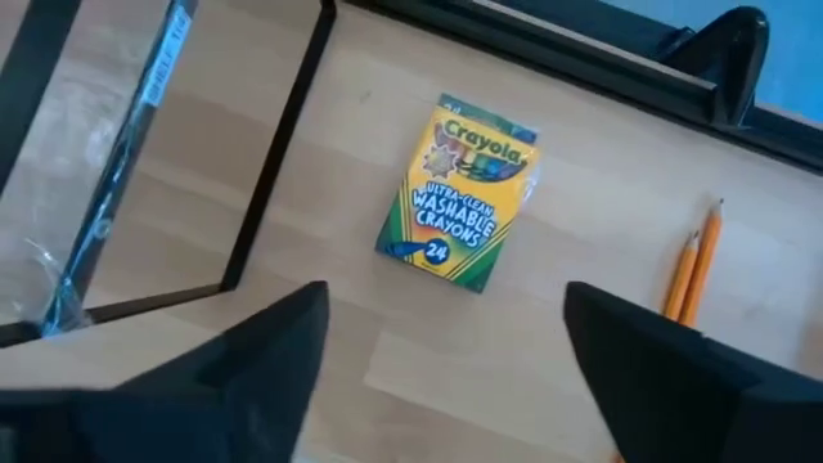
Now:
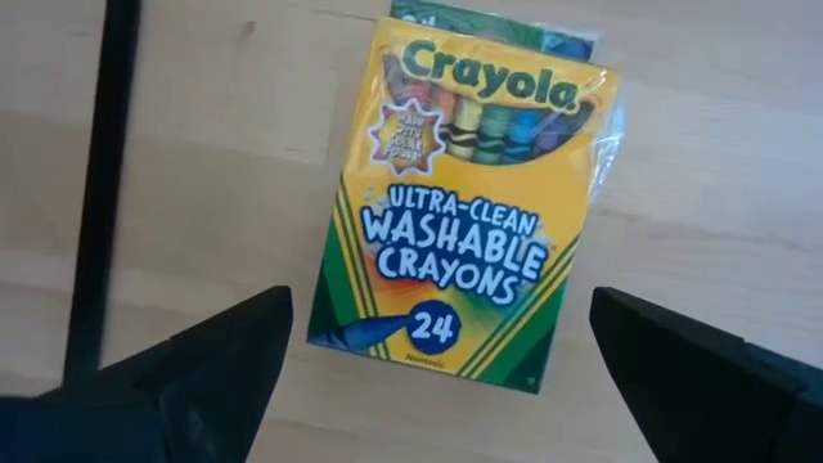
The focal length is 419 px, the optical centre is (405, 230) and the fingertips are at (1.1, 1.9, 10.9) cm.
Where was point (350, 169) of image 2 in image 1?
[411, 170]
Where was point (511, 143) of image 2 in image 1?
[487, 172]
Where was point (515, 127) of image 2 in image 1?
[489, 166]
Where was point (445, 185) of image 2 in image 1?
[453, 186]
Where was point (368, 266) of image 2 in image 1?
[411, 217]
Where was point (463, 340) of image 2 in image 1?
[450, 260]
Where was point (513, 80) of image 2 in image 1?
[492, 145]
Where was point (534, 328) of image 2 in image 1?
[484, 261]
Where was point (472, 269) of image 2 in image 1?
[459, 227]
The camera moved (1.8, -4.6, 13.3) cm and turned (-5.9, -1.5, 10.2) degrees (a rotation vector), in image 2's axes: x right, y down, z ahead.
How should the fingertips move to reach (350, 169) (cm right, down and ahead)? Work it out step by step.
In image 1: (411, 170)
Lens distortion: small
Without the rotation = (411, 170) rotated by (5.9, 1.5, -10.2) degrees = (407, 124)
Parallax in x = 407 − 350 = 57 px
Pixels from centre = 407 − 405 = 2 px
Depth = (focal length × move right − pixels from centre × move ahead) ÷ parallax = (419 × 1.8 − 2 × 13.3) ÷ 57 = (754.2 − 26.6) ÷ 57 = 727.6 ÷ 57 = 12.8 cm
Right of the camera = (x − centre x) × depth ÷ focal length = (350 − 405) × 12.8 ÷ 419 = -1.7 cm
Down from the camera = (y − centre y) × depth ÷ focal length = (169 − 230) × 12.8 ÷ 419 = -1.9 cm
Offset = (right, down, depth) − fingertips = (-1.7, -1.9, 12.8) − (1.1, 1.9, 10.9) = (-2.8, -3.8, 1.9) cm
Would closing now pinch that exact spot? no
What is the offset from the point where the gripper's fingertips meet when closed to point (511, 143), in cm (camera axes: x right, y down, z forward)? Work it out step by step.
In image 1: (487, 172)
Lens distortion: small
Without the rotation = (487, 172) rotated by (5.9, 1.5, -10.2) degrees = (485, 112)
Parallax in y = 112 − 143 = -31 px
Pixels from centre = 112 − 230 = -118 px
Depth = (focal length × move down − pixels from centre × move ahead) ÷ parallax = (419 × (-4.6) − (-118) × 13.3) ÷ (-31) = (-1927.4 − (-1569.4)) ÷ (-31) = -358 ÷ (-31) = 11.5 cm
Right of the camera = (x − centre x) × depth ÷ focal length = (511 − 405) × 11.5 ÷ 419 = 2.9 cm
Down from the camera = (y − centre y) × depth ÷ focal length = (143 − 230) × 11.5 ÷ 419 = -2.4 cm
Offset = (right, down, depth) − fingertips = (2.9, -2.4, 11.5) − (1.1, 1.9, 10.9) = (1.8, -4.3, 0.6) cm
Would closing now pinch that exact spot? no
